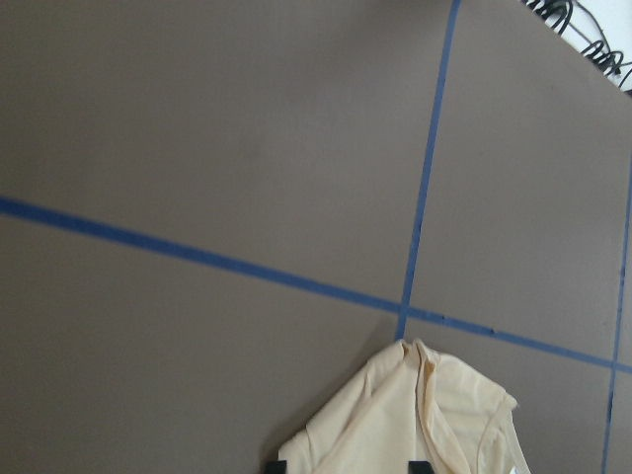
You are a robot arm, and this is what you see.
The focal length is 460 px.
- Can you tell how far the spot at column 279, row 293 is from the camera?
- ~32.6 centimeters
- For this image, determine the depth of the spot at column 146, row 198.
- ~27.9 centimeters
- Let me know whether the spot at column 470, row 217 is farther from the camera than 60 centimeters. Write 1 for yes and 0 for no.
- 0
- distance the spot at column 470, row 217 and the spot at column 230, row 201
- ~23.5 centimeters
